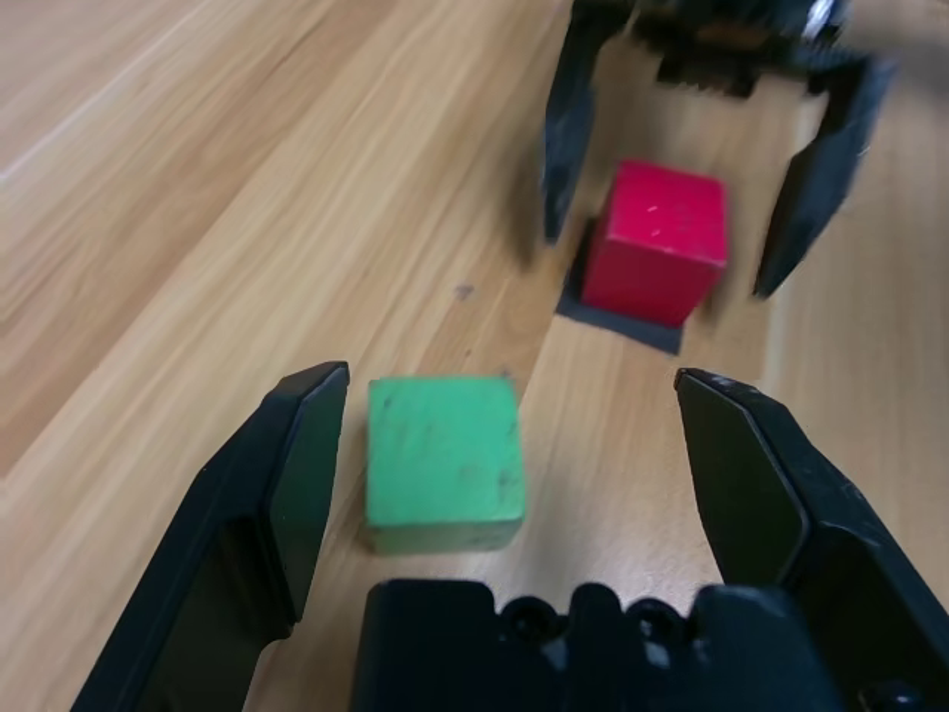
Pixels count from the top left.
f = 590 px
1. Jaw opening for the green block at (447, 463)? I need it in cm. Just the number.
3.9
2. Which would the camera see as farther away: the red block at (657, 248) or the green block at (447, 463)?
red block
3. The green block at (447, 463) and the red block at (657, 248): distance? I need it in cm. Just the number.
9.9
